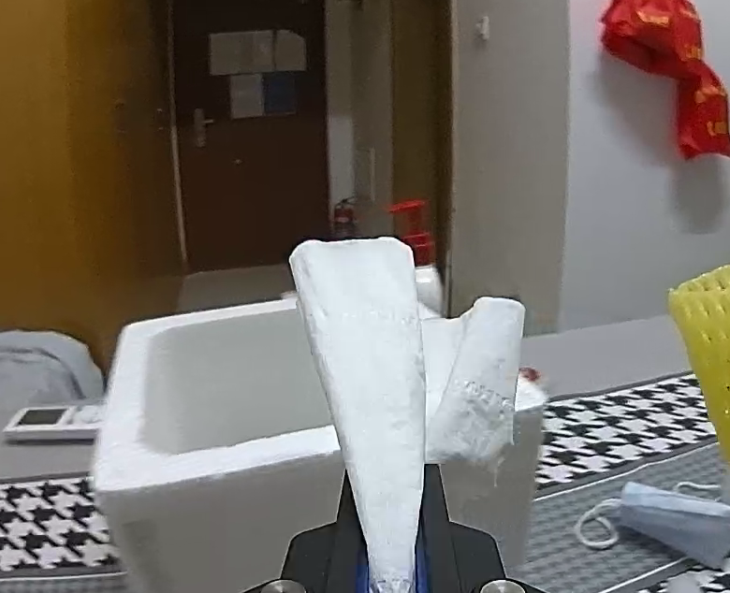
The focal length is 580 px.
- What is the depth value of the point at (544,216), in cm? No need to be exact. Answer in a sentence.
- The camera sees the point at (544,216) at a depth of 161 cm.
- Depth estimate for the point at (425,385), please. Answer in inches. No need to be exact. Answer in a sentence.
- The distance from the camera to the point at (425,385) is 5 in.
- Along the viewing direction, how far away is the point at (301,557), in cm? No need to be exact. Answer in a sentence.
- The point at (301,557) appears at a camera distance of 9 cm.
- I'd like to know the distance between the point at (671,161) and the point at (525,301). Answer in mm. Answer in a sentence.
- The point at (671,161) and the point at (525,301) sit about 645 mm from each other.
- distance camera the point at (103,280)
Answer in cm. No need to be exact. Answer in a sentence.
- Measured from the camera, the point at (103,280) is 154 cm away.
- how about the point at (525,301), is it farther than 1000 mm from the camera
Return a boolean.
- True
